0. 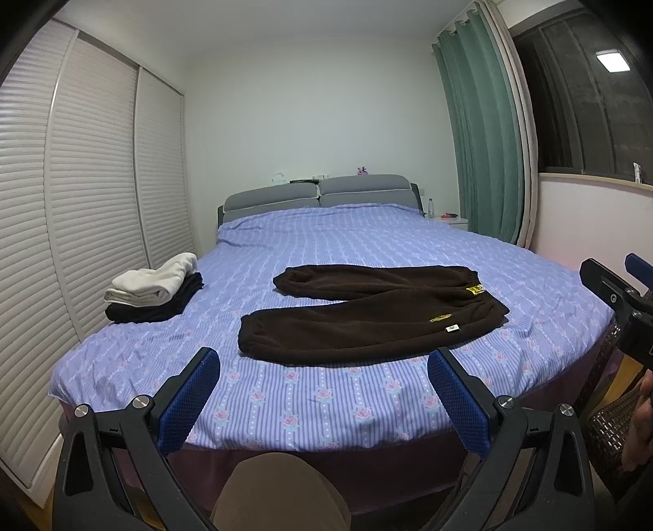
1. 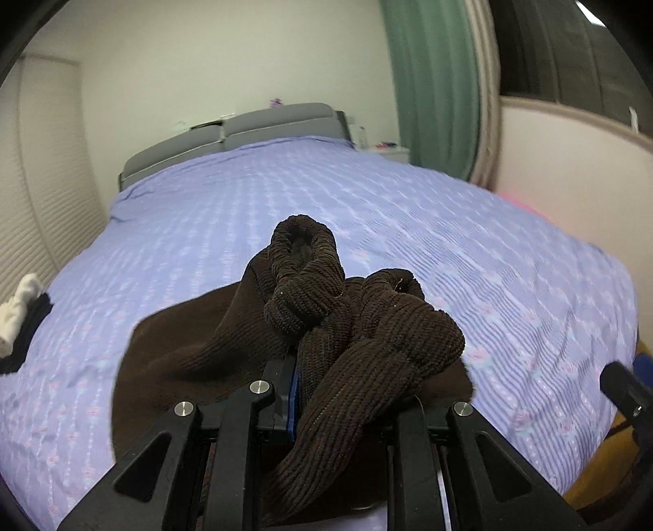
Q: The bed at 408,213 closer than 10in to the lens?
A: Nope
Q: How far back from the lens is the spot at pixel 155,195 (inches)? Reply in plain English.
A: About 43.0in.
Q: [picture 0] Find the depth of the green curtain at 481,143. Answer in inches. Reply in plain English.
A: Estimated at 66.2in.
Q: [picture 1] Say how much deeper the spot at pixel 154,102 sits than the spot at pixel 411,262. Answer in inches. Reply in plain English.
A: Approximately 40.2in.
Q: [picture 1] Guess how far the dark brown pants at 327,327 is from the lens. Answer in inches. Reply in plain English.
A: Depth: 3.4in.
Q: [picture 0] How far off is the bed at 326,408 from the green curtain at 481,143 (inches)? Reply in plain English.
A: Close to 95.1in.
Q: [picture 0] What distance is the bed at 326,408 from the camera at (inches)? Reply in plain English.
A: The depth is 12.5in.
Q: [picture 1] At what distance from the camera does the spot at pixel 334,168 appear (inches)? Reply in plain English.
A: Around 36.8in.
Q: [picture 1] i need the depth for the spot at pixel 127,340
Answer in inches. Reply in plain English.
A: It's roughly 10.7in from the lens.
